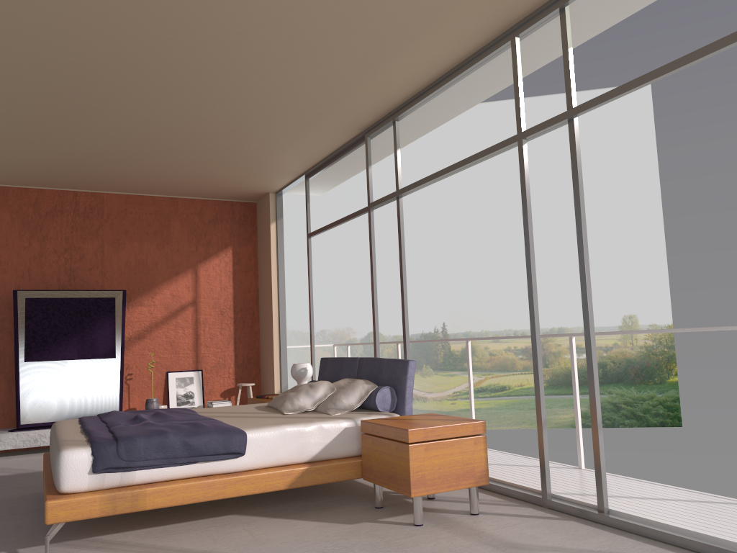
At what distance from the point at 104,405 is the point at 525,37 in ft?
20.0

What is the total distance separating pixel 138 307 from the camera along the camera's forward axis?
8.24 meters

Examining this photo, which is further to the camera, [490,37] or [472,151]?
[472,151]

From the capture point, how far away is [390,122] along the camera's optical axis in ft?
19.2

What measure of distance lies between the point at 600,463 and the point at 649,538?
46 cm

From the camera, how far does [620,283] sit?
927 inches

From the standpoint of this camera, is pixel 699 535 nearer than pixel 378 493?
Yes

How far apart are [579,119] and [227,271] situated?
19.5m

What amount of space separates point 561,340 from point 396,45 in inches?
824

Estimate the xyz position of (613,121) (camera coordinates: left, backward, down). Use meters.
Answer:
(-9.26, -24.13, -5.86)

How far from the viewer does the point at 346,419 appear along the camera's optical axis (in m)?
4.36

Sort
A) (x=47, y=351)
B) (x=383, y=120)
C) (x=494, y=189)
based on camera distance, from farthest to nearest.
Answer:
(x=494, y=189), (x=47, y=351), (x=383, y=120)

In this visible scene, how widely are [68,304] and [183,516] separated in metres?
4.24

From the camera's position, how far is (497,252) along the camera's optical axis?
2461cm

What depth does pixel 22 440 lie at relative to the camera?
22.9 feet

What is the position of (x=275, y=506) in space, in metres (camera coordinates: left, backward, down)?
(0.63, -4.33, 1.56)

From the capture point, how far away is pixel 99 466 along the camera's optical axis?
3.57 meters

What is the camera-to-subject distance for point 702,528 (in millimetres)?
3209

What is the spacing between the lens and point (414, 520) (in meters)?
3.74

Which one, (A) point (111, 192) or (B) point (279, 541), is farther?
(A) point (111, 192)

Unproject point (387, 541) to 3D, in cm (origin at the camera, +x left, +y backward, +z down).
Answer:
(-10, -346, 144)

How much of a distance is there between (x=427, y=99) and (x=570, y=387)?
20305mm

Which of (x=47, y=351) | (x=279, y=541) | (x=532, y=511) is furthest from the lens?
(x=47, y=351)
